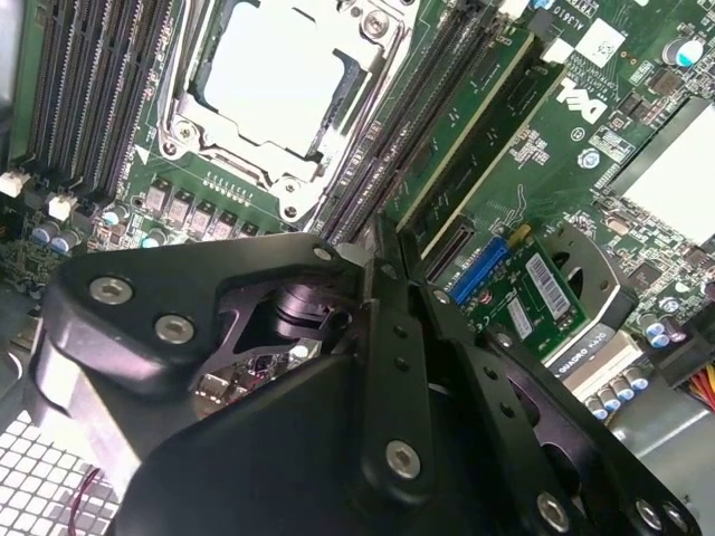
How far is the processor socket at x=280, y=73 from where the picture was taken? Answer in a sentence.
The camera is separated from the processor socket at x=280, y=73 by 158 mm.
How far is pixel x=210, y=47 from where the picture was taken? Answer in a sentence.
The camera is separated from pixel x=210, y=47 by 156 mm.
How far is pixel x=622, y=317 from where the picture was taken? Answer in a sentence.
The camera is separated from pixel x=622, y=317 by 133 mm.
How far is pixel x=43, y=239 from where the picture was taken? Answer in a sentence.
The camera is separated from pixel x=43, y=239 by 201 mm.
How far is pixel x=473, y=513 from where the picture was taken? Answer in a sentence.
The camera is separated from pixel x=473, y=513 by 68 mm.
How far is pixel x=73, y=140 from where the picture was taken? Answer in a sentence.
The camera is separated from pixel x=73, y=140 by 181 mm.
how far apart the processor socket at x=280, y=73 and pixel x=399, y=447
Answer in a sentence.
The straight-line distance between the processor socket at x=280, y=73 and pixel x=399, y=447 is 137 mm.
